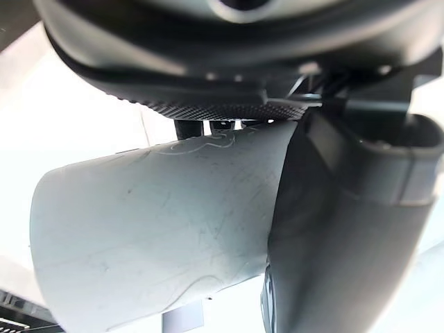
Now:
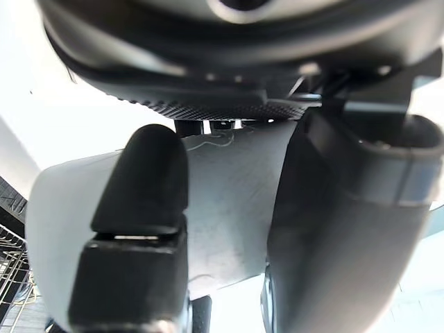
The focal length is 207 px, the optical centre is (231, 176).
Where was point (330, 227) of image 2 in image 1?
on the gripper
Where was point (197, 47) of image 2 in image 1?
on the gripper
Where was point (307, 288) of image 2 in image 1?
on the gripper
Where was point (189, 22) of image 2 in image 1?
on the gripper
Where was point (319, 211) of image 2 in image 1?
on the gripper
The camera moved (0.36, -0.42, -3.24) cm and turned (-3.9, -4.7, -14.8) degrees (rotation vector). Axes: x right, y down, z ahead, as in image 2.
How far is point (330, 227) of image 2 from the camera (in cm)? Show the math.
Match in image 1: it moves with the camera, so can't triangulate
Depth ≈ 4.8 cm
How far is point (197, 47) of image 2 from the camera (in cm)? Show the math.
Match in image 1: it moves with the camera, so can't triangulate
Depth ≈ 4.2 cm
